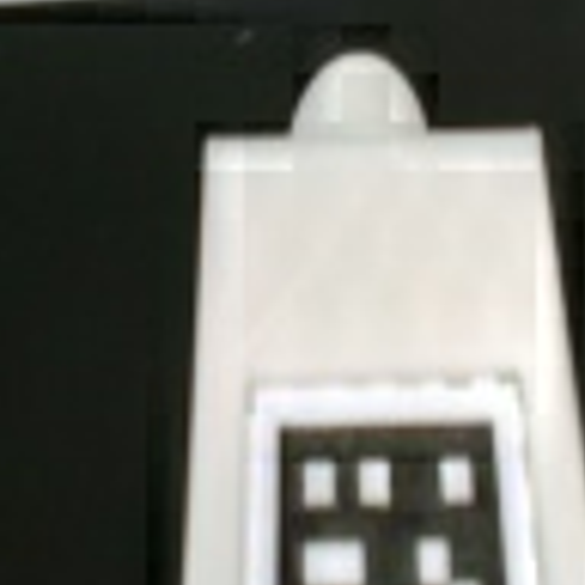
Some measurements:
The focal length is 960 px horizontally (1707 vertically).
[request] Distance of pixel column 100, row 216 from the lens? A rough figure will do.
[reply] About 170mm from the camera.
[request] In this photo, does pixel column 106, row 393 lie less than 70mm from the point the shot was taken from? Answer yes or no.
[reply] No
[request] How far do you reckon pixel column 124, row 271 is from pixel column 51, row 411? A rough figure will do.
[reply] Around 19mm.
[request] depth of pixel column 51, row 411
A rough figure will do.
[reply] I'd say 154mm.
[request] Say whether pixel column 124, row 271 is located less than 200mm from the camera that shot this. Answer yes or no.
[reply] Yes
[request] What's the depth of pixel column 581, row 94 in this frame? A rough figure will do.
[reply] Looks like 178mm.
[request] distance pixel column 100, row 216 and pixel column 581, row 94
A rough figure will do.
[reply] Just about 89mm.
